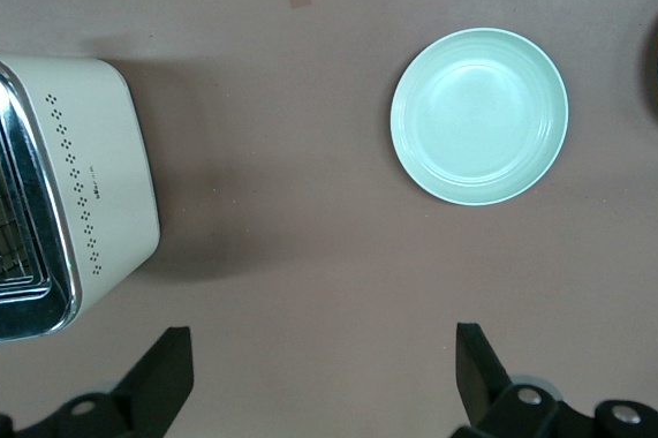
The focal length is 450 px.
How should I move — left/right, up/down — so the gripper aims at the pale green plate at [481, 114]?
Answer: Right 15.5 centimetres, then up 9.1 centimetres
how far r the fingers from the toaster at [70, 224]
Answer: ~31.9 centimetres
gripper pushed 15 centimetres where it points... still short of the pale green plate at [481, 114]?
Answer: Yep
